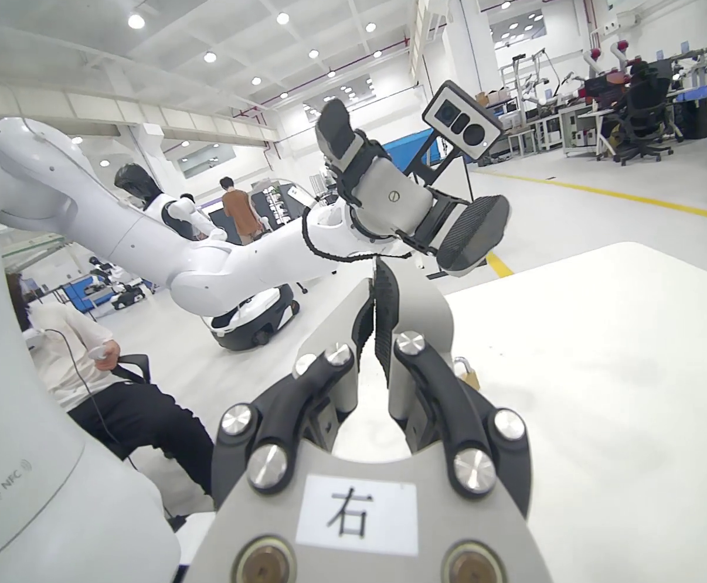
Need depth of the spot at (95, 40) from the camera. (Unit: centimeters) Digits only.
298.8
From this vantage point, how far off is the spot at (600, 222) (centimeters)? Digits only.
218.1
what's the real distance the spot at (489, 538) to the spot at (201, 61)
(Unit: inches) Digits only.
247.0
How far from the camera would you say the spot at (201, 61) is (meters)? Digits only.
4.287
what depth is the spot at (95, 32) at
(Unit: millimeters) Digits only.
2877
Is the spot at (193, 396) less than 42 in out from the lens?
no
